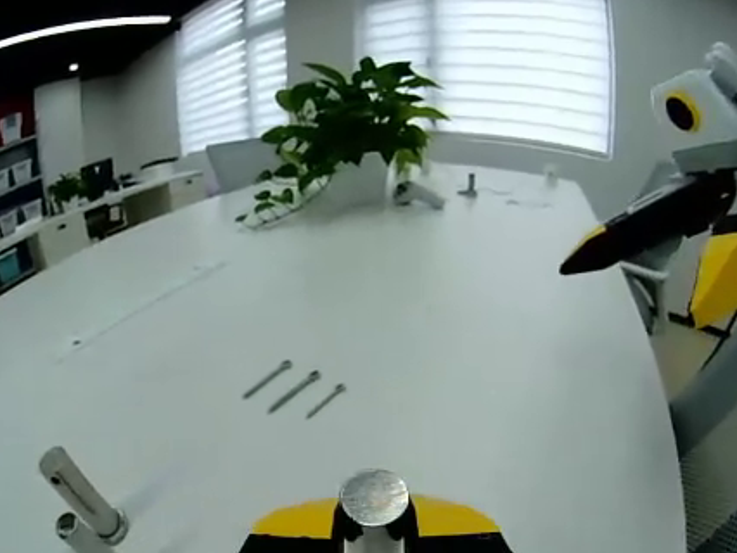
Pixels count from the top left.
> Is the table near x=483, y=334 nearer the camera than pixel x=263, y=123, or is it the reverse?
The nearer one is the table near x=483, y=334.
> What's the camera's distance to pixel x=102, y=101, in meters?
Estimated at 3.767 m.
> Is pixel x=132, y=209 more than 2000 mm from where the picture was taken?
Yes
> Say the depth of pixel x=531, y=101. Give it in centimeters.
196.0 cm from the camera.
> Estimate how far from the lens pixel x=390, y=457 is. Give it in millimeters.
That's 199 mm.
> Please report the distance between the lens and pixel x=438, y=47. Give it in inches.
83.0 in from the camera.
